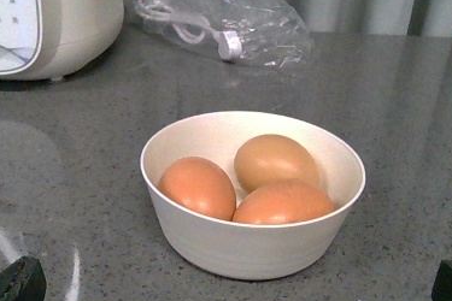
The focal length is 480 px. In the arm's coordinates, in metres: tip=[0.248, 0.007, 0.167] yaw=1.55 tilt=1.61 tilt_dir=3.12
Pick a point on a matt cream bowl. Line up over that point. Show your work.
Matt cream bowl: pixel (253, 238)
Going straight down, the gripper lands: below the image
Error right in the image ≈ 0.018 m
Error up in the image ≈ 0.098 m
Image right, in the arm's axes = (cos(yaw), sin(yaw)) = (cos(1.55), sin(1.55)) = (0.021, 1.000)
Image up, in the arm's axes = (-sin(yaw), cos(yaw)) = (-1.000, 0.021)
Move = error right × image right + error up × image up = 0.018 × (0.021, 1.000) + 0.098 × (-1.000, 0.021) = (-0.098, 0.020) m
Goal = tip + move = (0.248, 0.007) + (-0.098, 0.020) = (0.150, 0.027) m
Length of the move = √((-0.098)² + 0.020²) = 0.100 m
Lined up already (within 0.02 m)? 0.100 ≥ 0.02, so no
